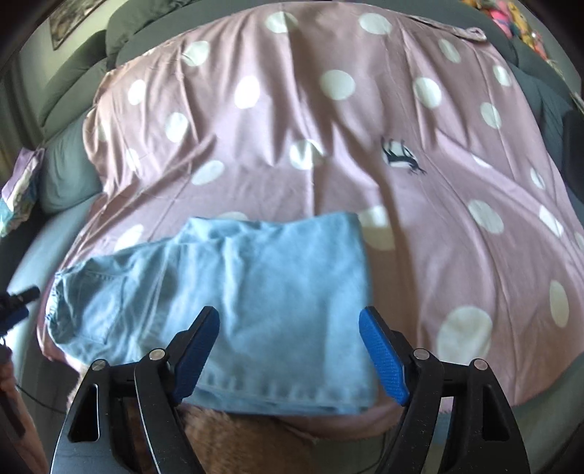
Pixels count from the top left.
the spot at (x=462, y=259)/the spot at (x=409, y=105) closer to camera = the spot at (x=462, y=259)
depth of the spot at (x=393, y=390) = 6.6cm
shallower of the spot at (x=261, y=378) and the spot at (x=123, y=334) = the spot at (x=261, y=378)
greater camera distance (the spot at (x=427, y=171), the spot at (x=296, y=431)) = the spot at (x=427, y=171)
